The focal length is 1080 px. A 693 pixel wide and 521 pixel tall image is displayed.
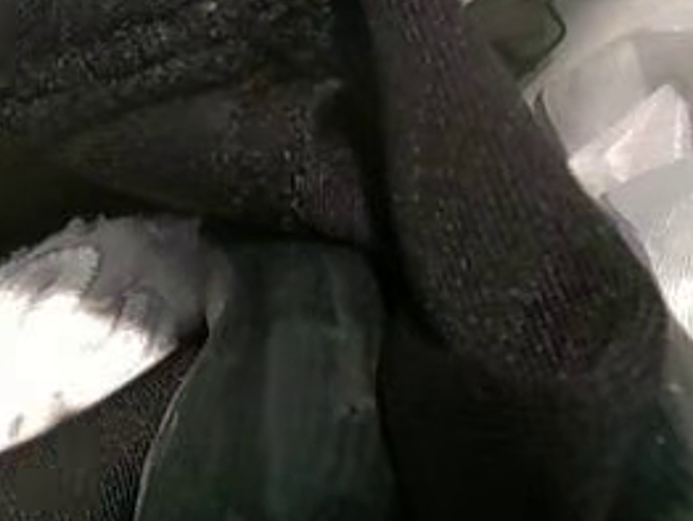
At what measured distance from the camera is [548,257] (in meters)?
0.063

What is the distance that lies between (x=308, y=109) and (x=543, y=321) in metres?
0.027

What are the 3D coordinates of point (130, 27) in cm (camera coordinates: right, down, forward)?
(-1.6, -1.8, 8.0)

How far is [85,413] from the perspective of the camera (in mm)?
97

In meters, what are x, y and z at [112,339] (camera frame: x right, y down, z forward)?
(-0.022, 0.007, 0.100)

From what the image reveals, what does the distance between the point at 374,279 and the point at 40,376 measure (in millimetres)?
46

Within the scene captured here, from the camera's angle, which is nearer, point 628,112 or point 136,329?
point 136,329

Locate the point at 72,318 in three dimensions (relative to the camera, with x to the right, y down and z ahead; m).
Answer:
(-0.027, 0.005, 0.106)

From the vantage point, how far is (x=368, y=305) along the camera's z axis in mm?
70

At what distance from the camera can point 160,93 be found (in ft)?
0.264

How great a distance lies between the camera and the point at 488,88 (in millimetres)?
72

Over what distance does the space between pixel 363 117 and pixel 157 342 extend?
32 mm

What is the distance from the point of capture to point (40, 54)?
0.083 m

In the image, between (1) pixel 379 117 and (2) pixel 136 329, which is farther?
(2) pixel 136 329

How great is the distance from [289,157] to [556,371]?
0.090 feet

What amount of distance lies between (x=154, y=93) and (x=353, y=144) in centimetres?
1.6

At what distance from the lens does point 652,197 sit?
402 millimetres

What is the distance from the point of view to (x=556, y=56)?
518 mm

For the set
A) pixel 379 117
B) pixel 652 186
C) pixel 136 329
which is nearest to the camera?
pixel 379 117

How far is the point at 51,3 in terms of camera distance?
83 millimetres

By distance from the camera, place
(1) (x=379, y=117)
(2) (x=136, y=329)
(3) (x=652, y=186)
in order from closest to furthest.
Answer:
1. (1) (x=379, y=117)
2. (2) (x=136, y=329)
3. (3) (x=652, y=186)

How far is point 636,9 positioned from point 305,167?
1.451ft

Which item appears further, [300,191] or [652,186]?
[652,186]
